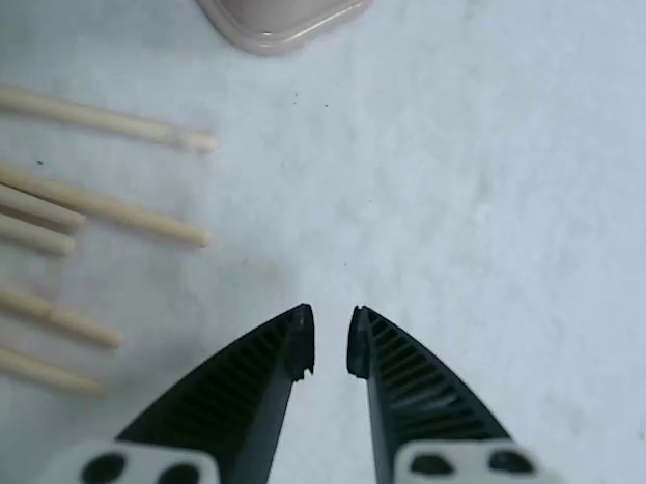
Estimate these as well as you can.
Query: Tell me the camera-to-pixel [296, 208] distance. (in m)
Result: 0.192 meters
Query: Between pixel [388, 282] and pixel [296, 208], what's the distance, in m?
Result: 0.050 meters
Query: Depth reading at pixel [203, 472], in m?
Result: 0.072 meters
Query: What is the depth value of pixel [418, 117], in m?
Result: 0.212 meters
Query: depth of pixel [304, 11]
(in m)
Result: 0.185 meters
